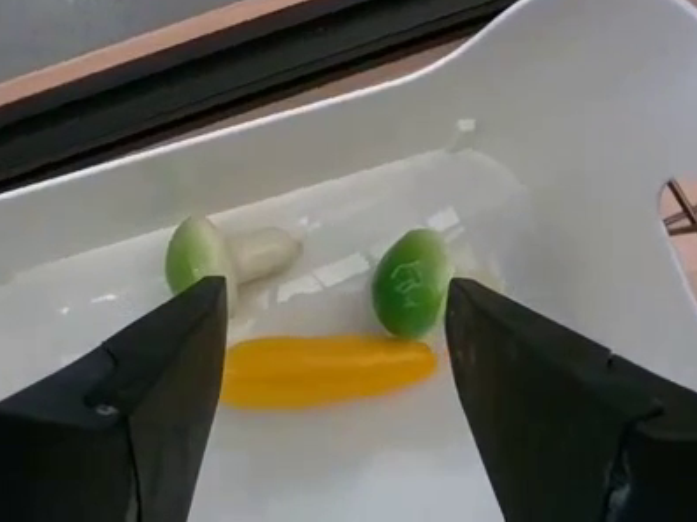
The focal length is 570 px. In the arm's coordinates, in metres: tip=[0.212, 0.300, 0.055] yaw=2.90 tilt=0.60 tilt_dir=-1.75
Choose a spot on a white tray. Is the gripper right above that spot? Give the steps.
White tray: at (592, 116)
Going straight down, the gripper lands at: (324, 326)
Offset right in the picture ~ 0.061 m
Offset up in the picture ~ 0.045 m
Picture right, in the arm's axes = (cos(yaw), sin(yaw)) = (cos(2.90), sin(2.90)) = (-0.971, 0.239)
Picture up, in the arm's axes = (-sin(yaw), cos(yaw)) = (-0.239, -0.971)
Move = offset right * picture right + offset up * picture up = 0.061 * (-0.971, 0.239) + 0.045 * (-0.239, -0.971) = (-0.070, -0.029) m
Goal = tip + move = (0.212, 0.300) + (-0.070, -0.029) = (0.142, 0.271) m
Length of the move = sqrt((-0.070)**2 + (-0.029)**2) = 0.076 m
Lined up (within 0.02 m)? 0.076 >= 0.02, so no
